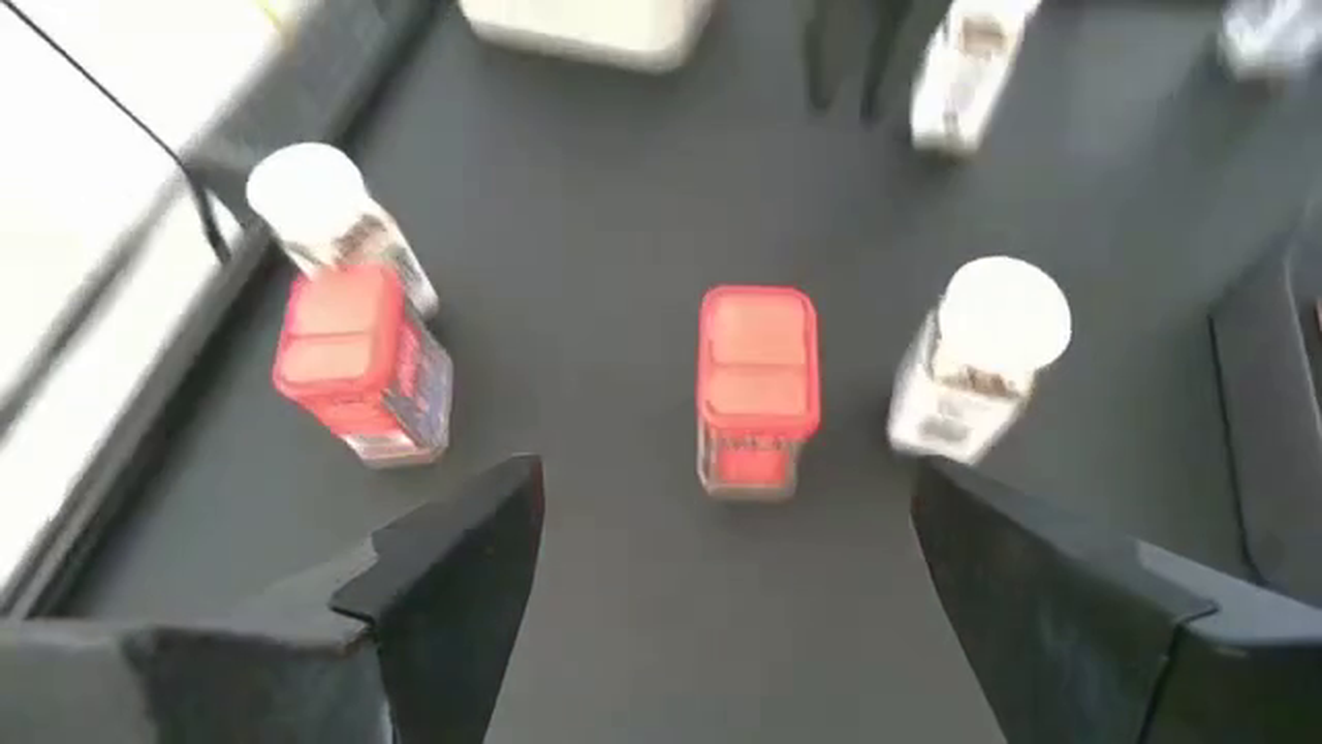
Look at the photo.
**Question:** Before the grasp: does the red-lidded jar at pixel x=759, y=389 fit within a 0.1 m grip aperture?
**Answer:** yep

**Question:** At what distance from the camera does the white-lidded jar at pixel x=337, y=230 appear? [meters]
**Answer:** 0.301 m

